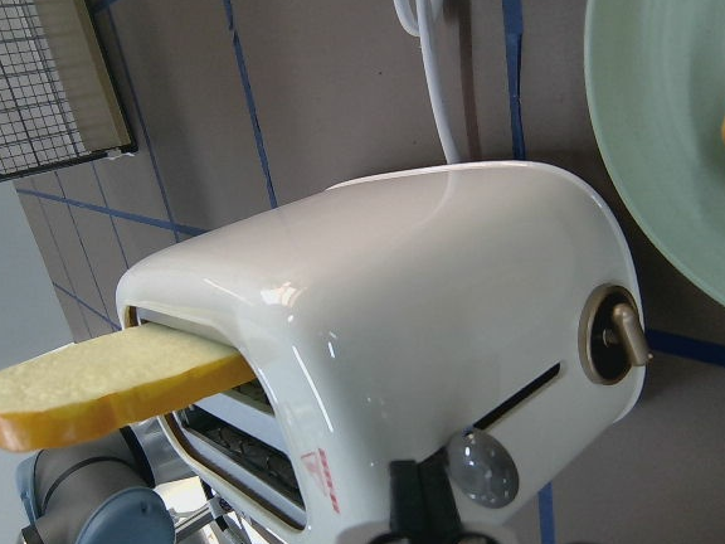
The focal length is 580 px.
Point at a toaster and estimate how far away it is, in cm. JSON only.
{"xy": [412, 309], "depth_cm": 17.9}
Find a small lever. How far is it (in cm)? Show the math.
Location: (624, 315)
Edges: (619, 303), (643, 364)
Size in the image = √((643 - 619)² + (364 - 303)²) = 66 px
Physical size ≈ 2.5 cm
Distance = focal length · physical size / size in the image = 580 · 2.5 / 66 = 22.0 cm
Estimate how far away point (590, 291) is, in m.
0.222
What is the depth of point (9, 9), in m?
0.755
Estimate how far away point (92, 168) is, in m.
0.841
